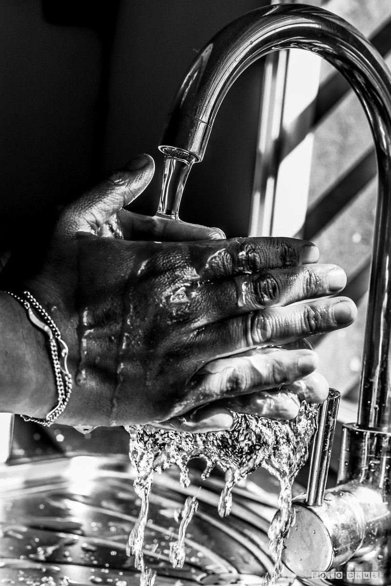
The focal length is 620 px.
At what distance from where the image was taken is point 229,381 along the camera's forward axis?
423mm

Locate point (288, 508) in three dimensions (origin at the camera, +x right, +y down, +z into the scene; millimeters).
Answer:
(78, 180, 523)

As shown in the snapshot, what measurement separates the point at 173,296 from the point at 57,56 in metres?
0.88

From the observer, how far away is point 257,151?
4.41 ft

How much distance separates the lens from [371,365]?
555 millimetres

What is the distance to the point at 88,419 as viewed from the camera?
1.45ft

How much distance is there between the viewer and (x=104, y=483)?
0.92 m

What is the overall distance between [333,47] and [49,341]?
336 millimetres

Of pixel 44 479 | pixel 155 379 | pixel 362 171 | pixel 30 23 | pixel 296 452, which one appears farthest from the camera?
pixel 362 171

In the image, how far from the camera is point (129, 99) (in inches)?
47.9

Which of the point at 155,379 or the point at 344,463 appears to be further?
the point at 344,463

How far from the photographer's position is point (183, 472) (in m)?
0.54

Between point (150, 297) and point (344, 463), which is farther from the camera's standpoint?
point (344, 463)

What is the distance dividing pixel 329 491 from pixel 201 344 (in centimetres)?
21

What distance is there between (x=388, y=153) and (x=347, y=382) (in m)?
0.84

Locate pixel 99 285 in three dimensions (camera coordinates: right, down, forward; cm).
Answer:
(-7, 0, 43)

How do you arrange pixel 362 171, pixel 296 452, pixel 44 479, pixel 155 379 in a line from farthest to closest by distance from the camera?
pixel 362 171 → pixel 44 479 → pixel 296 452 → pixel 155 379

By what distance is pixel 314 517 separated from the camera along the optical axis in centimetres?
51

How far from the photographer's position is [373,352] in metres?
0.56

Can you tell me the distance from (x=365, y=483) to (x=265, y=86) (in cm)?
99

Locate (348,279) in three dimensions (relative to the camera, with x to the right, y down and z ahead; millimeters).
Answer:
(334, -29, 1360)

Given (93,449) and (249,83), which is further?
(249,83)

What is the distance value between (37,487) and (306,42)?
68 centimetres
